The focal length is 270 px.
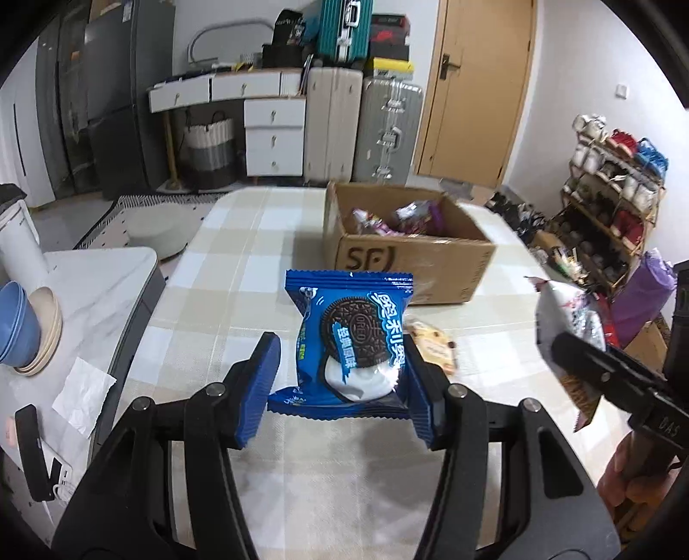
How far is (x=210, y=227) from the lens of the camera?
44.6 centimetres

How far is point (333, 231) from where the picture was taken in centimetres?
31.9

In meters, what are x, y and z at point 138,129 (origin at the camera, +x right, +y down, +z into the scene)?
(-1.227, -0.872, 1.117)

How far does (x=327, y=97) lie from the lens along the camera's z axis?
120.4cm

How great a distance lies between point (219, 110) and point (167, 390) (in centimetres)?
175.4

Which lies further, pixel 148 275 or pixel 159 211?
pixel 159 211

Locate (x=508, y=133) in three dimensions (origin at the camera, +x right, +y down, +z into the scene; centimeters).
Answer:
(152.1, -121.7, 176.6)

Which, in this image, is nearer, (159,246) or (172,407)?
(172,407)

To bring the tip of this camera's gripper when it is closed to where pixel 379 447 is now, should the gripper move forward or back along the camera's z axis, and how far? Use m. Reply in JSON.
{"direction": "forward", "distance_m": 0.076}

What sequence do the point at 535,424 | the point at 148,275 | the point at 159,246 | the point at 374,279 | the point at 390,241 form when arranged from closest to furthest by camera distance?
the point at 535,424 < the point at 374,279 < the point at 390,241 < the point at 148,275 < the point at 159,246

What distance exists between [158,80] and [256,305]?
186.6 cm

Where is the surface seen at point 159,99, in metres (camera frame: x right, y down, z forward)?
(-1.015, -0.972, 1.019)

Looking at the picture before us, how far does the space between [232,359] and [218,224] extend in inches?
11.32

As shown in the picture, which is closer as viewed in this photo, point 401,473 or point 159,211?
point 401,473

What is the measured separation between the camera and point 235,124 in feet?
4.626

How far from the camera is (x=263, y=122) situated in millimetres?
1275

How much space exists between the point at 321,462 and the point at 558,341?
21.0 cm

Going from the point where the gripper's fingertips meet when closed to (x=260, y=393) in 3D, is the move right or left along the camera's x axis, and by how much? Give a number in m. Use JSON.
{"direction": "left", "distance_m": 0.027}

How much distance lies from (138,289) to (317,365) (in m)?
0.510

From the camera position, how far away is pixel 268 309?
0.323 m

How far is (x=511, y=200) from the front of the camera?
1.921m

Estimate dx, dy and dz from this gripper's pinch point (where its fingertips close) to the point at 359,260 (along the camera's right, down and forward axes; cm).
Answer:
(2.4, -4.5, 15.1)

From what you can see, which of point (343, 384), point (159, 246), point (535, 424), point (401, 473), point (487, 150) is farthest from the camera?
point (487, 150)

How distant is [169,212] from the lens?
98.8cm

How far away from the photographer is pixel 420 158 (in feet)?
6.400

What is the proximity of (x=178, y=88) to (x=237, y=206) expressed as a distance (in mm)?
1216

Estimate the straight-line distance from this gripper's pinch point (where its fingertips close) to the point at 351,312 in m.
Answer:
0.021
